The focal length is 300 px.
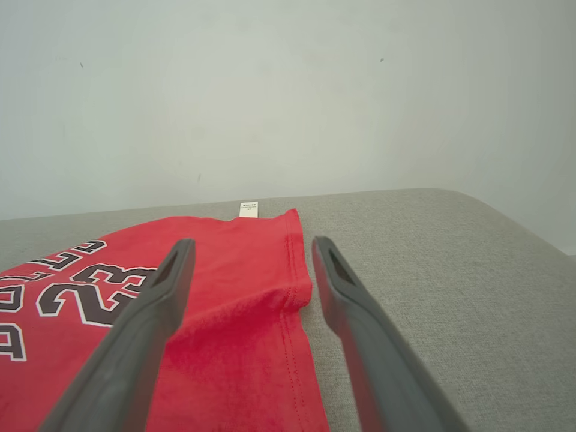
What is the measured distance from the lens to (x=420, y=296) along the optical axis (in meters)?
0.266

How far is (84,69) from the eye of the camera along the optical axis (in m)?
0.547

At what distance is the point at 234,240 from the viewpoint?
336 mm

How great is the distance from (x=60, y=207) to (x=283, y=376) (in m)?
0.712

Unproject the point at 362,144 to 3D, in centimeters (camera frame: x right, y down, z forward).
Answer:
(15.2, -14.6, 62.4)

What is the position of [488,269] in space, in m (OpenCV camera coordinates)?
(0.200, 0.053, 0.301)

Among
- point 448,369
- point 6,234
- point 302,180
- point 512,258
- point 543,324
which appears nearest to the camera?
point 448,369

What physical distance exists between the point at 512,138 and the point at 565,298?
47.9cm

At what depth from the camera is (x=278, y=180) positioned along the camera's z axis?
645mm

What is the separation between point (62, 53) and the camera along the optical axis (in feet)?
1.753

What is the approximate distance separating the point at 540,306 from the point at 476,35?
0.519 m

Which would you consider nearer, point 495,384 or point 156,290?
point 156,290

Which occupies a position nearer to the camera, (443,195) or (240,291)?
(240,291)

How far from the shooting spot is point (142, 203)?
25.60 inches

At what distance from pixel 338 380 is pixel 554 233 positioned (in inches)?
30.91

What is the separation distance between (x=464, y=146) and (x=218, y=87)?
50.7 cm

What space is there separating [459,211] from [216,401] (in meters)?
0.404

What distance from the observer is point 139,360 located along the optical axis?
0.205 feet

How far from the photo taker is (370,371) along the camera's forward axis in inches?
2.56

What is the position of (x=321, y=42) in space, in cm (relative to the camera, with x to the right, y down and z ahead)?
(6.0, -31.2, 55.5)

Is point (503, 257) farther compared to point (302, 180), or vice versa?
point (302, 180)

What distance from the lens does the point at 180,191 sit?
645mm

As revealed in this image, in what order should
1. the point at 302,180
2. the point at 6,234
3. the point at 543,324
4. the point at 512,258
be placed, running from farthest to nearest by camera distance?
the point at 302,180
the point at 6,234
the point at 512,258
the point at 543,324
